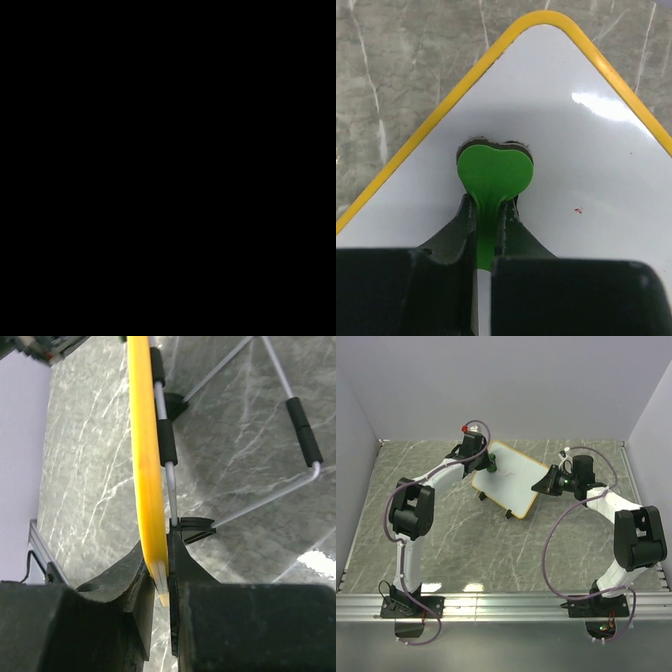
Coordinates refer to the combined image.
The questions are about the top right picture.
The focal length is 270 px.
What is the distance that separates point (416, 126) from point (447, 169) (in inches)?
3.36

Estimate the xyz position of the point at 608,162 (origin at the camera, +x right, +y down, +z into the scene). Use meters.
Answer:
(0.057, -0.003, 0.151)

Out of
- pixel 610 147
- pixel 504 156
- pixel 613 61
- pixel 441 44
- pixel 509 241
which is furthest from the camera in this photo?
pixel 613 61

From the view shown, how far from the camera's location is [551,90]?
135 millimetres

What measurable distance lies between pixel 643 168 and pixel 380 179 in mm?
148

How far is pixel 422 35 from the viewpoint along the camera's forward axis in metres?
0.214

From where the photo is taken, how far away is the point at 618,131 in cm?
14.5

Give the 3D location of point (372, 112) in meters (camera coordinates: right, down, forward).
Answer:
(-0.096, -0.041, 0.200)

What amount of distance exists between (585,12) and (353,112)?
0.818ft

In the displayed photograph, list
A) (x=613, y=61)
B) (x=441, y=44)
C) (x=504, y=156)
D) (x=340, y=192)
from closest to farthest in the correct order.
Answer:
(x=504, y=156) → (x=340, y=192) → (x=441, y=44) → (x=613, y=61)

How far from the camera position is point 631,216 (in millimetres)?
161

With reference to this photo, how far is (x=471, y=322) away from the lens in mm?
74

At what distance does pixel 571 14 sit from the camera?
0.280 meters

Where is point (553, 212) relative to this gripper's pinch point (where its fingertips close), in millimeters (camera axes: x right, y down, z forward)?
(35, 7, 9)

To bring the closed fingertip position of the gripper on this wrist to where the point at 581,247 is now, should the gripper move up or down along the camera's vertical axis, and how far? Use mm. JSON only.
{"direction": "down", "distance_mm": 30}

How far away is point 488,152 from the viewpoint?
122mm

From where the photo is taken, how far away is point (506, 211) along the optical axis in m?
0.114

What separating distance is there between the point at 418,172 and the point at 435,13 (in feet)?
0.473

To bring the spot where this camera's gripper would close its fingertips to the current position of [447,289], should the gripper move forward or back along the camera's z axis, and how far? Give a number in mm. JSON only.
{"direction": "back", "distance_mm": 101}

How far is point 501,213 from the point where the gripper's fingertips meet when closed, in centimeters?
3.6

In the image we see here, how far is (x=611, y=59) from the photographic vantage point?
1.012ft

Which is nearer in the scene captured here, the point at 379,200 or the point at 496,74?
the point at 496,74

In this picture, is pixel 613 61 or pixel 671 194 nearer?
pixel 671 194

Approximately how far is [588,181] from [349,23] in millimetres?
194

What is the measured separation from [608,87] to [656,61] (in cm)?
26.9

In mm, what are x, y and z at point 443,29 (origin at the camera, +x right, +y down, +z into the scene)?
(-50, -113, 221)

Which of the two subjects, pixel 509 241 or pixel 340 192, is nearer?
pixel 509 241
